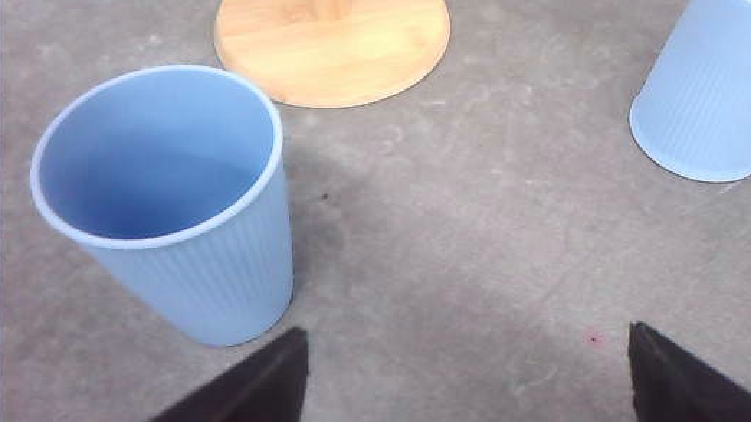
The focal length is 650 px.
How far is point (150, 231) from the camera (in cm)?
28.8
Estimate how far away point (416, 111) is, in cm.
39.3
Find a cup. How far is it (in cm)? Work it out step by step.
Position in the image: (157, 170)
Edge pixels: (81, 97), (291, 270)
Size in pixels = sqrt((291 - 81)^2 + (270 - 97)^2) = 272 px
Actual size: about 10.6 cm
Depth = focal length * actual size / size in pixels = 650 * 10.6 / 272 = 25.3 cm
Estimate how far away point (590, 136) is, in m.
0.387
